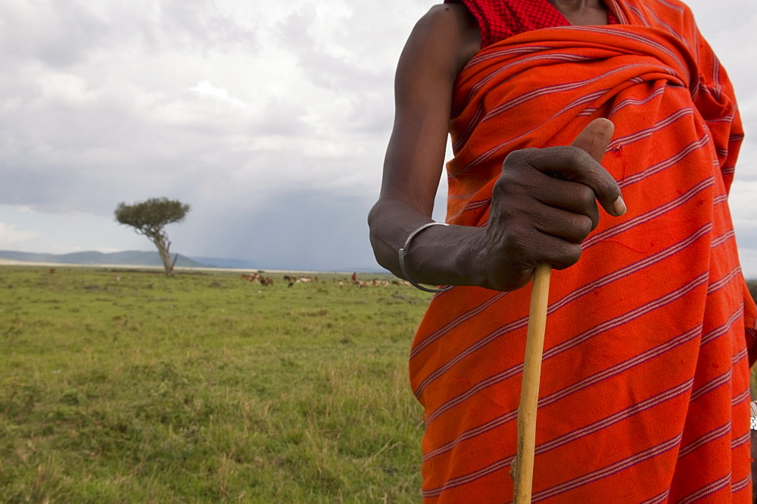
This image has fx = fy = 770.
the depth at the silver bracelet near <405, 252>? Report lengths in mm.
693 millimeters
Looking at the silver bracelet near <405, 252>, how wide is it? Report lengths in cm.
5.5 centimeters
